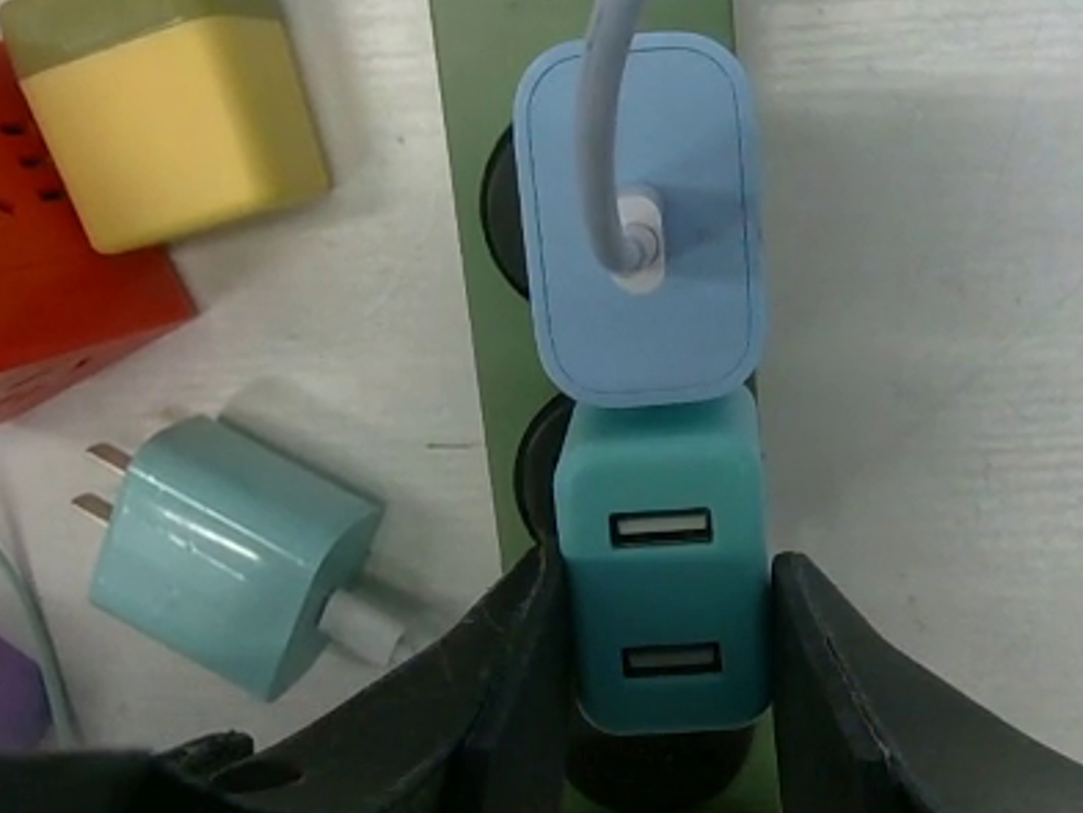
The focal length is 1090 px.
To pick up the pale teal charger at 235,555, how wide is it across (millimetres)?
43 mm
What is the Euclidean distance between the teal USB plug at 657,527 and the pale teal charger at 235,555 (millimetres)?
112 mm
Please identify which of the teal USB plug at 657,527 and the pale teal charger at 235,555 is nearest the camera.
The teal USB plug
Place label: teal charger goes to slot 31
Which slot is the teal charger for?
Slot 31
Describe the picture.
Dark gripper fingers hold a teal two-port USB charger over a green power strip, next to a blue charger with a cable, with other colourful items on a pale surface.
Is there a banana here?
No, there isn't.
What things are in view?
A green power strip, several chargers, a white cable, a red-orange object, a yellow block-like object, part of a purple object and dark gripper fingers.
